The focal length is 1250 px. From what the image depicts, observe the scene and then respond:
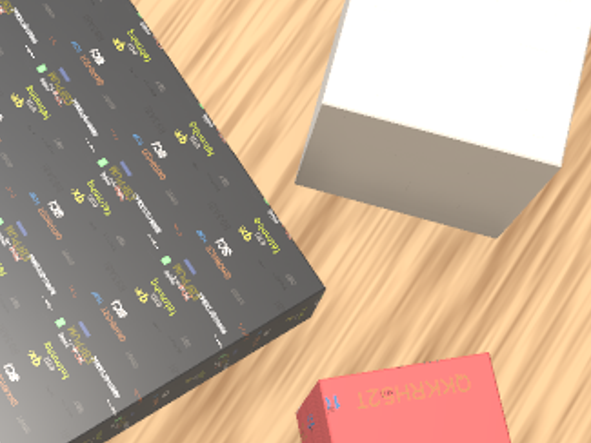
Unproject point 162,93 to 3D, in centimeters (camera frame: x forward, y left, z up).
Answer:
(52.9, 5.6, 5.4)

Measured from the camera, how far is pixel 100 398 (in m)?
0.48

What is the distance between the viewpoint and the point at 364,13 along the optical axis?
1.656ft

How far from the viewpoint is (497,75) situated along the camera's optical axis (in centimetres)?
50.2

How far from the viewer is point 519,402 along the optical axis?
55.4 centimetres

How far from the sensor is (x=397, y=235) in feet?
1.88

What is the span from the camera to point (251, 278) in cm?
50.7

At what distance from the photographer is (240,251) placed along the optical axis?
51.1 centimetres

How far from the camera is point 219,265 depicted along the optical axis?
0.51 metres

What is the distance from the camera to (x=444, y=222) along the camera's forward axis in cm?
57.3

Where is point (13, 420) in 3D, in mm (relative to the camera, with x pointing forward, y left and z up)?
(477, 110, -78)
